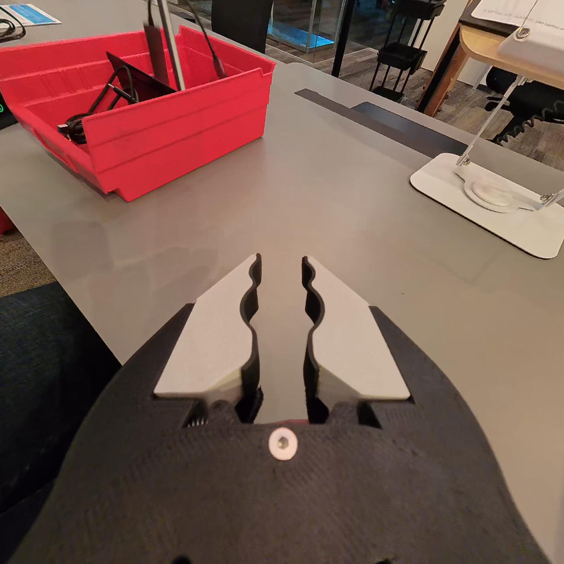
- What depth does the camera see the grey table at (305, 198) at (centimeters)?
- 34.8 cm
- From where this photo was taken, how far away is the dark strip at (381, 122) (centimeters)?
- 51.5 cm
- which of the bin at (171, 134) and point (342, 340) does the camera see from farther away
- the bin at (171, 134)
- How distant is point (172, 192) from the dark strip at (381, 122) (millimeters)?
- 471 mm
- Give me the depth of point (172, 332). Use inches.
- 3.2 in
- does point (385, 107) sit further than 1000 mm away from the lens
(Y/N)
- N
